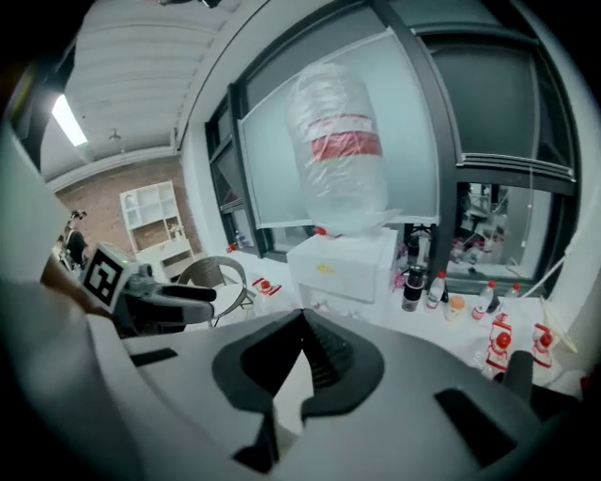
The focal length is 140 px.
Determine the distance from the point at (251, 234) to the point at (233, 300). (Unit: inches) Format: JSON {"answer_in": 33.3}
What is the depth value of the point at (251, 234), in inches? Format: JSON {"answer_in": 64.0}
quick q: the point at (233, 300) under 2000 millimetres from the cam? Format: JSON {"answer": true}
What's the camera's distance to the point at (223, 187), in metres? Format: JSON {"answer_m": 1.917}
